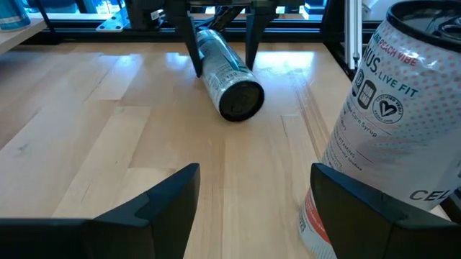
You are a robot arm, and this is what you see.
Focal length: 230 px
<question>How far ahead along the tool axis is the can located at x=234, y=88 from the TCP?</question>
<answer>14.8 centimeters.</answer>
